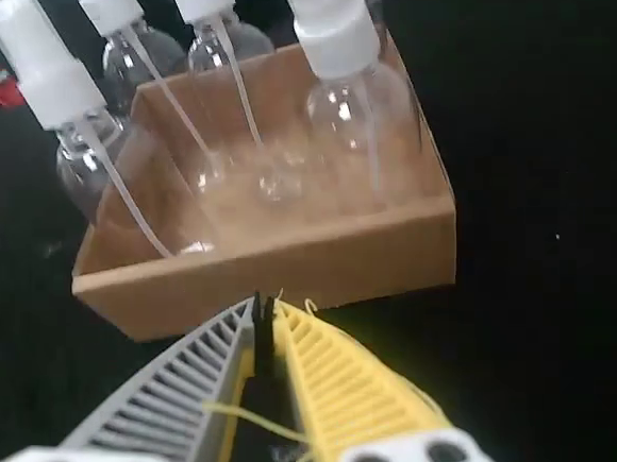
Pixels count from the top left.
Prompt: How far into the scene is the spot at pixel x=293, y=203, counting from the camera?
Response: 11.0 inches

Prompt: How far into the scene is the spot at pixel x=510, y=315, counting from the camera?
Response: 8.1 inches

Prompt: How far into the scene is the spot at pixel x=609, y=168, counting from the camera?
Response: 9.4 inches

